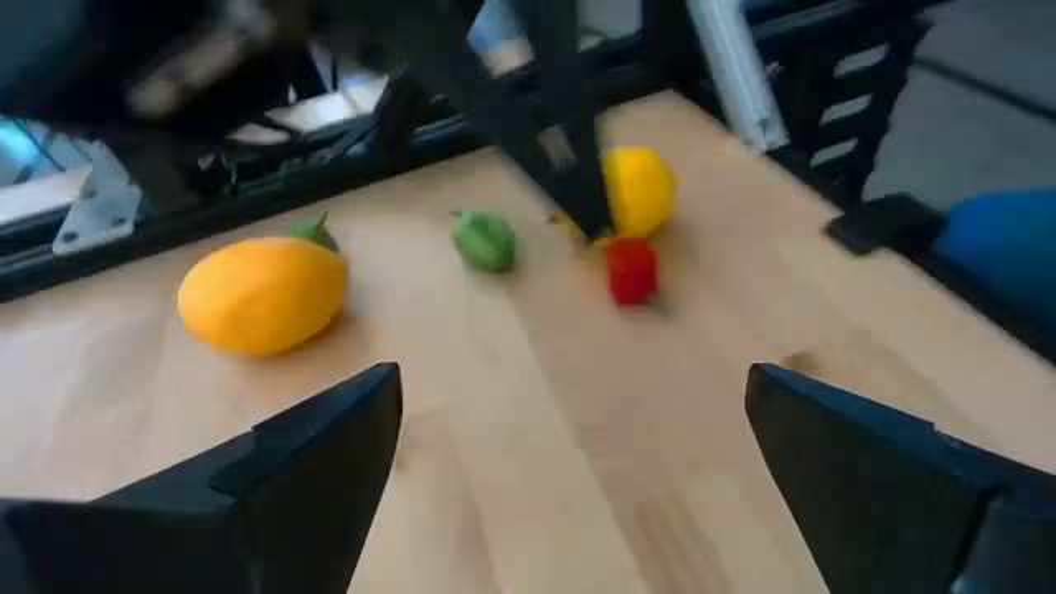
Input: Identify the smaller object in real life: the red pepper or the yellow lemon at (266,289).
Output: the red pepper
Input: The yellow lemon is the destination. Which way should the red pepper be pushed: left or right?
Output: left
